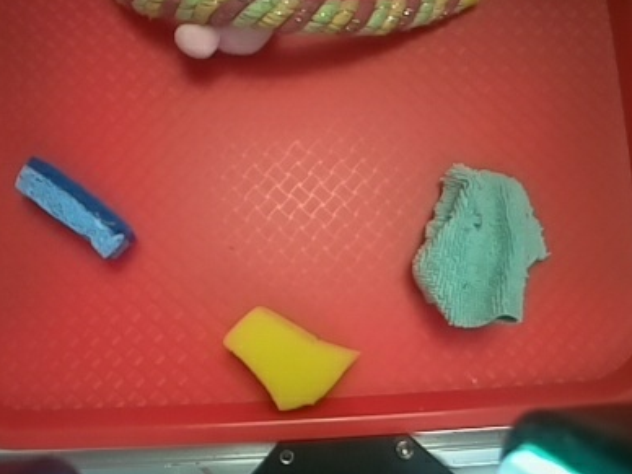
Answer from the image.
I'd like to know the distance between the blue sponge @ [75, 209] and the surface at [629, 74]. I need it in cm. Answer: 31.1 cm.
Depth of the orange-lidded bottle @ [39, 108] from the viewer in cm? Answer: Not visible.
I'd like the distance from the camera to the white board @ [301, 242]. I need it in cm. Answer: Can't see any white board.
